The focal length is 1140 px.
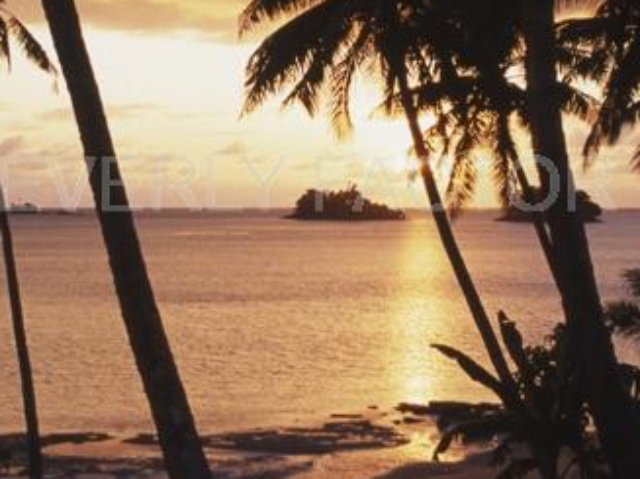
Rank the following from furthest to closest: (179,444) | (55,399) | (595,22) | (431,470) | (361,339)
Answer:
(361,339) → (55,399) → (431,470) → (595,22) → (179,444)

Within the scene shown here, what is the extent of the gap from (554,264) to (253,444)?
22.6m

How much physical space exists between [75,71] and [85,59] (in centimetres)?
17

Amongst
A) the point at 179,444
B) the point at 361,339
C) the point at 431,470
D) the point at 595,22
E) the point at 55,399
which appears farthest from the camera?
the point at 361,339

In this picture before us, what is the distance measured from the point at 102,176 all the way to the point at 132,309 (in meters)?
1.26

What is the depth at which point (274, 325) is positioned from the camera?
221 ft

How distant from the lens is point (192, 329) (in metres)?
64.5

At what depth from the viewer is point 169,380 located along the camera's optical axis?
10.5m

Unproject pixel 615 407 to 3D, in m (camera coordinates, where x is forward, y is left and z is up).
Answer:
(11.34, -2.87, -1.63)

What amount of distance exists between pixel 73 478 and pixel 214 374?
64.6ft

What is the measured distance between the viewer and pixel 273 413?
39.3 m

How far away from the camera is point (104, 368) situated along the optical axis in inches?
1929

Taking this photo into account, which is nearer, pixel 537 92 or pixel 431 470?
pixel 537 92

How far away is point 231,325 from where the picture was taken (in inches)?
2627

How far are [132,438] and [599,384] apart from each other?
24158 mm

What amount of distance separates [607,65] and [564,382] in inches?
300

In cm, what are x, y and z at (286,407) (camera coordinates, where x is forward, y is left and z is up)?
(4062, 120, -595)

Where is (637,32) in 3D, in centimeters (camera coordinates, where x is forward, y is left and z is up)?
(1898, -523, 343)

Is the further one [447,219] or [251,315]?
[251,315]

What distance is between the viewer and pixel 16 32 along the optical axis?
21.9m

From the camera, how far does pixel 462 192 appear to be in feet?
73.2

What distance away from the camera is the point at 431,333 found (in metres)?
66.3
